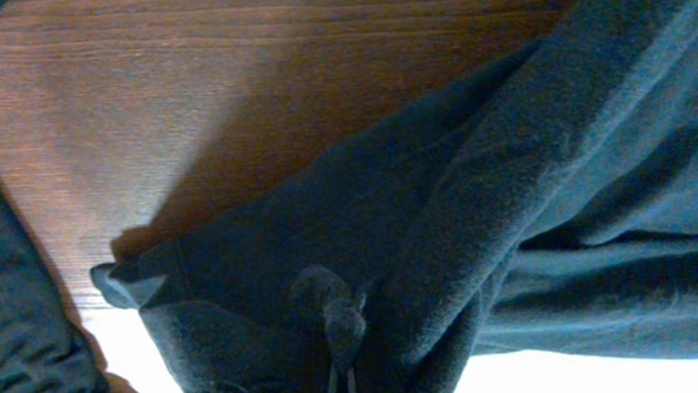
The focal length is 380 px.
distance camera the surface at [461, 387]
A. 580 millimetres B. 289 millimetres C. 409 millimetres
B.
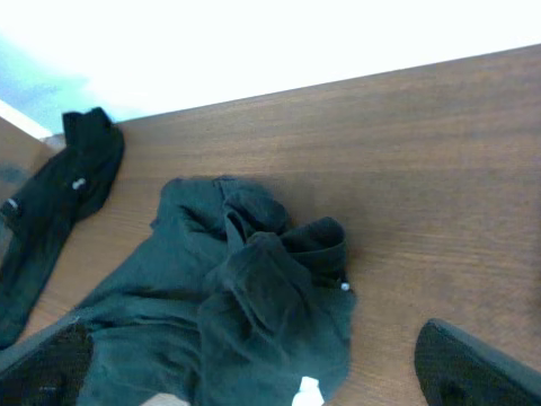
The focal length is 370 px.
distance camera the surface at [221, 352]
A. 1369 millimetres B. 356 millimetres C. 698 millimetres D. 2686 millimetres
B.
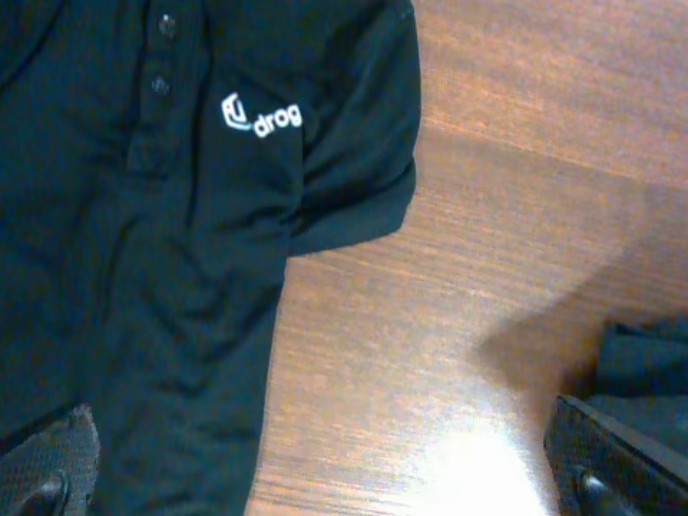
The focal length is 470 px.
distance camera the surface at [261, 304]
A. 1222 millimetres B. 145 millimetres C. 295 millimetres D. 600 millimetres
C.
